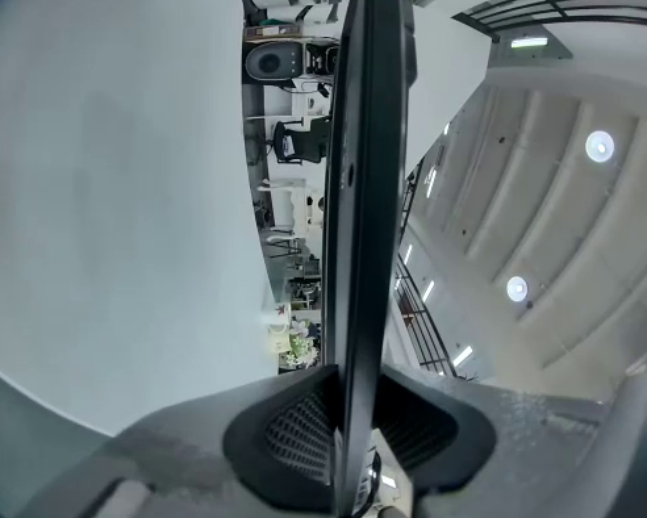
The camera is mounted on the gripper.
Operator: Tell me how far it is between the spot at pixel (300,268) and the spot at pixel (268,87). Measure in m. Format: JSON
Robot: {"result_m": 5.08}
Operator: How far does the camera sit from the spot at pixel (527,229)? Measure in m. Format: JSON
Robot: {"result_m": 3.42}
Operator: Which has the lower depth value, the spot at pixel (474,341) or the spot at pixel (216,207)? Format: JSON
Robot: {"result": "spot at pixel (216,207)"}
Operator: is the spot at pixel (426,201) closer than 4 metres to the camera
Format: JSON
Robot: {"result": false}
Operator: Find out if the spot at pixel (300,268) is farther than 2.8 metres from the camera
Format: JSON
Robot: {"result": true}
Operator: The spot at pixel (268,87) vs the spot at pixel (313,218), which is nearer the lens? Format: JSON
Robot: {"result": "spot at pixel (268,87)"}
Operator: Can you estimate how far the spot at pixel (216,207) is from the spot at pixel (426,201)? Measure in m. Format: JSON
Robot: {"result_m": 8.76}
